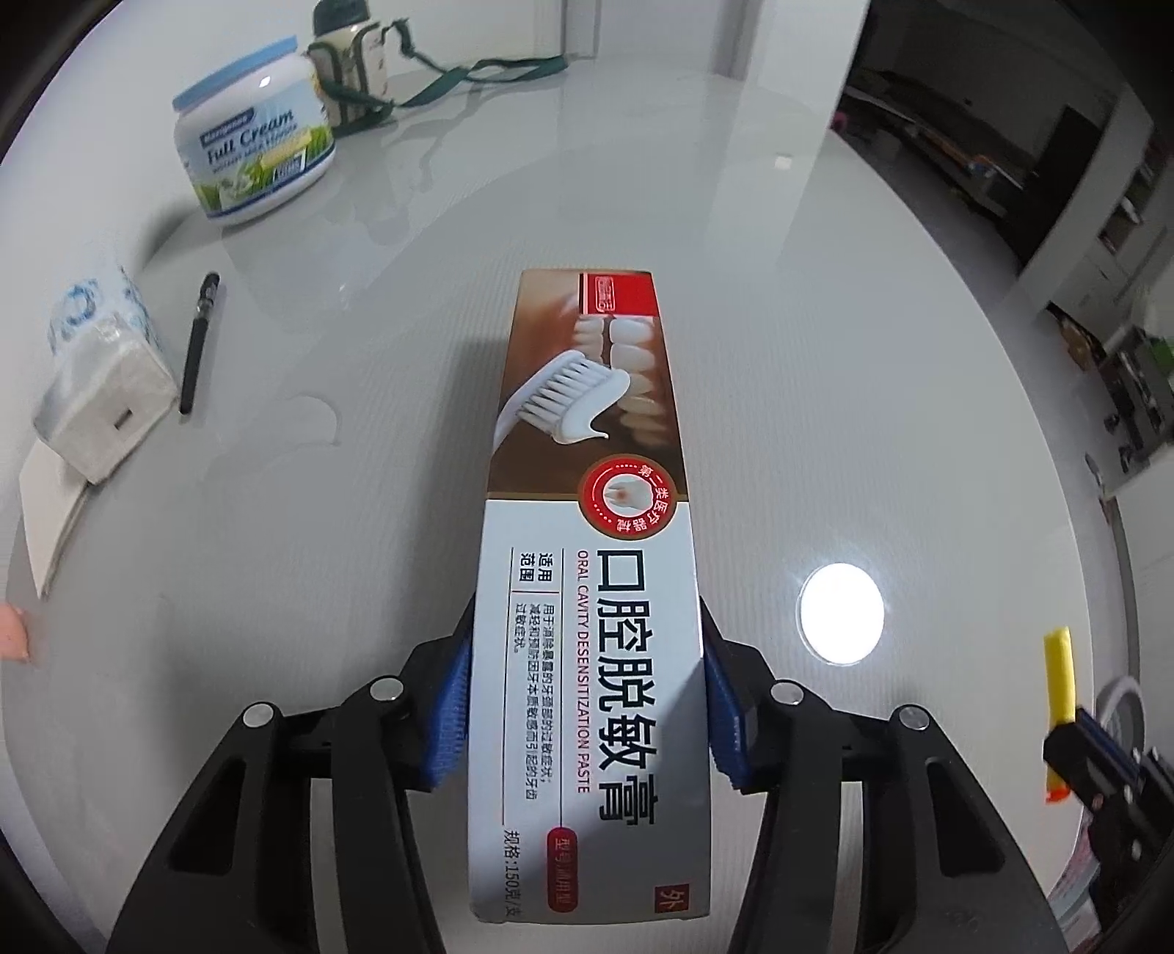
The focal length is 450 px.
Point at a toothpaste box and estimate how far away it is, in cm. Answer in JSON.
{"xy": [588, 746], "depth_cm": 8.3}
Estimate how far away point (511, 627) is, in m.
0.10
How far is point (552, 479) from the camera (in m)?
0.11
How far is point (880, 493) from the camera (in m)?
0.17
